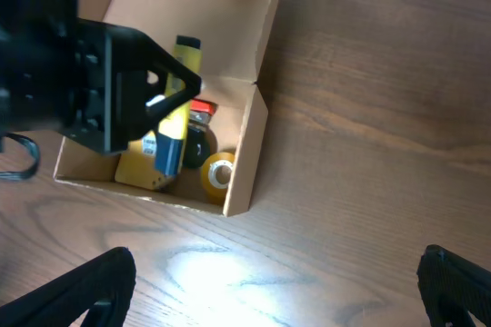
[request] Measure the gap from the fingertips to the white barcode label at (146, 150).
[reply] 33.5 cm
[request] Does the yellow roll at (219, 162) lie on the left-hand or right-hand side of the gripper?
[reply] Left
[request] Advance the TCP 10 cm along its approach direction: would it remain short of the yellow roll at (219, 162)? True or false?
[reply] True
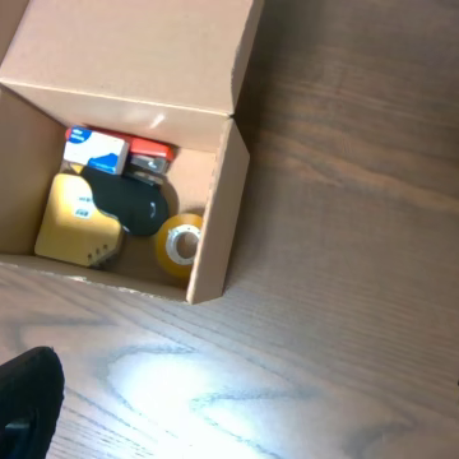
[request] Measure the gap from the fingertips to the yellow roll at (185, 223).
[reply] 28.3 cm
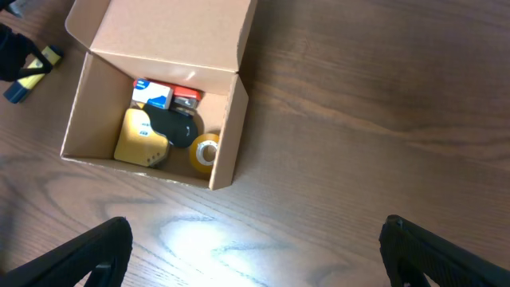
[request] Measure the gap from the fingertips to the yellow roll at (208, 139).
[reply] 28.2 cm
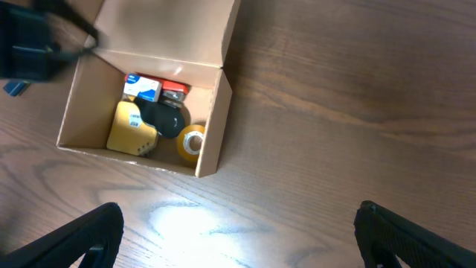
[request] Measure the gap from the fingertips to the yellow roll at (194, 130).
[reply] 28.2 cm
